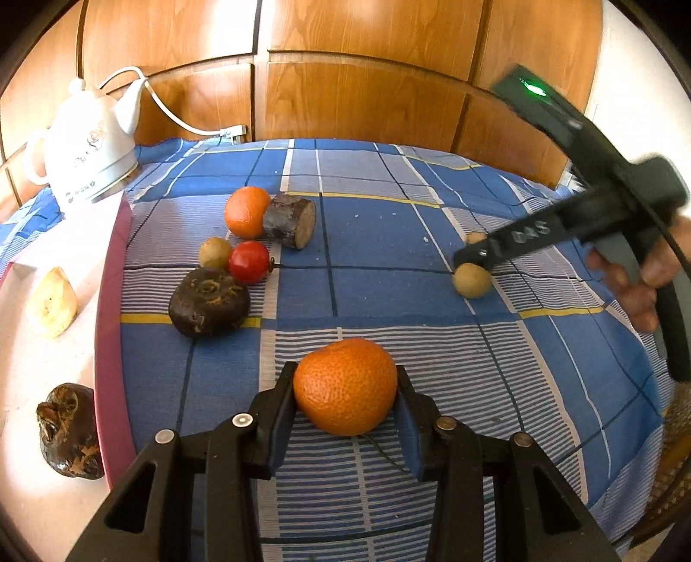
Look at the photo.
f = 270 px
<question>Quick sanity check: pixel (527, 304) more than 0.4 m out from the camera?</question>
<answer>no</answer>
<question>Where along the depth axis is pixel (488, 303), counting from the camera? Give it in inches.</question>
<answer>about 6.8 in</answer>
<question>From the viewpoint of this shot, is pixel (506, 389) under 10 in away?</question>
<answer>yes</answer>
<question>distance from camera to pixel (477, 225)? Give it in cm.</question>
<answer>about 25.1 cm</answer>
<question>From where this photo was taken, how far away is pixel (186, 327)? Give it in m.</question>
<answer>about 0.110 m</answer>
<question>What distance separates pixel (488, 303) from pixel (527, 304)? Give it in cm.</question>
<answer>about 4.4 cm</answer>
